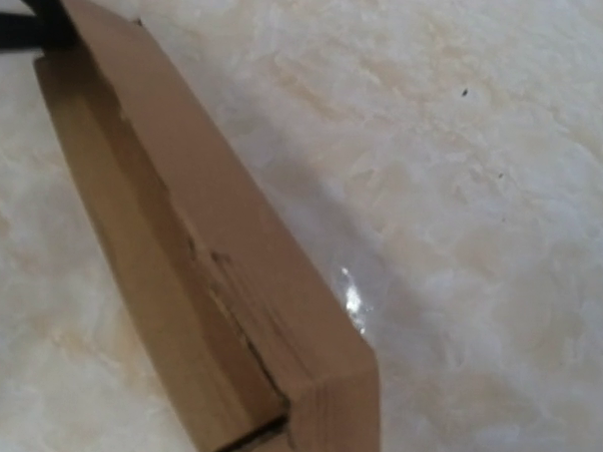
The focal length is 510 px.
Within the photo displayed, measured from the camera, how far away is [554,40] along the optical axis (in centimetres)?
35.8

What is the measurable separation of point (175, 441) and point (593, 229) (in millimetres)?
257

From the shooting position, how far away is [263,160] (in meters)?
0.288

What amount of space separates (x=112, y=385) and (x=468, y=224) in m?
0.203

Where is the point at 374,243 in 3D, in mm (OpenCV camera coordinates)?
(39, 9, 266)

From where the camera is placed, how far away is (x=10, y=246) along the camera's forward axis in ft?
0.827

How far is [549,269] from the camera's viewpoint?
0.264m

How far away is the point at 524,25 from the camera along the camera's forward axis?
0.364 meters

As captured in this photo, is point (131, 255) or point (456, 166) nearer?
point (131, 255)

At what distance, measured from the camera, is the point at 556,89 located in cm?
33.2

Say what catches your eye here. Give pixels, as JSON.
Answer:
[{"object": "box", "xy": [219, 271]}]

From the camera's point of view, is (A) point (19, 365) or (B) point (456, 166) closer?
(A) point (19, 365)

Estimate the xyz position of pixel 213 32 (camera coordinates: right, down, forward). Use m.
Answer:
(-0.061, -0.134, 0.338)

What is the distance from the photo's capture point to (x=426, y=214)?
0.276 metres

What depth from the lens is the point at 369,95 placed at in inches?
12.44

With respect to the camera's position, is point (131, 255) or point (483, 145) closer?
point (131, 255)

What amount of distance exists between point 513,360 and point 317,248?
115 mm

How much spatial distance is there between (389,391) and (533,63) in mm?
261
